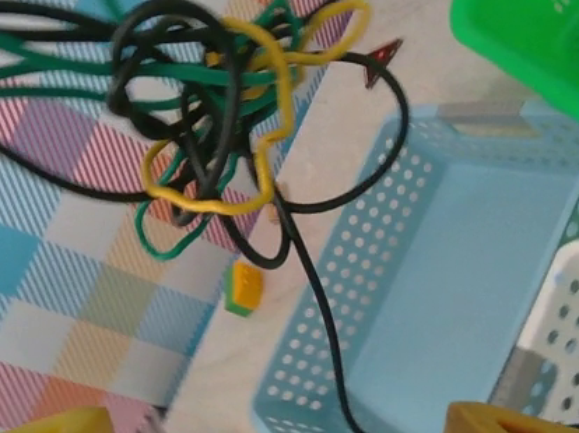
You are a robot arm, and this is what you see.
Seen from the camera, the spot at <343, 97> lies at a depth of 733 mm.
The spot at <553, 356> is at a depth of 297 mm.
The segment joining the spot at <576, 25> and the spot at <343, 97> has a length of 321 mm.
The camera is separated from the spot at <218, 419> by 654 mm.
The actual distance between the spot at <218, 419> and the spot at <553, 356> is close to 456 mm.
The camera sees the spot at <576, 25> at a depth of 457 mm.
